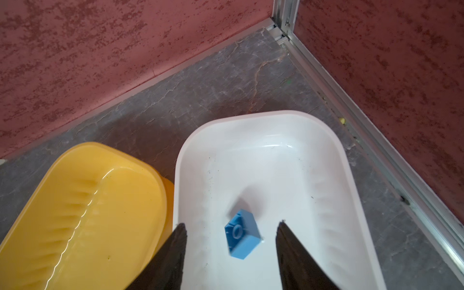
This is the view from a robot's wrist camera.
Which object has the smaller distance to the gripper's fingertips, the small blue brick at (242, 234) or the white container at (264, 163)?
Answer:
the small blue brick
Does moving the gripper forward 5 cm result in the fingertips stopping short of the yellow container at (81, 240)?
Answer:
yes
Which vertical direction in the image should the gripper move in to line up with the yellow container at (81, 240)?
Answer:
down
is the robot's gripper to the right of the yellow container at (81, 240)?
Answer:
yes
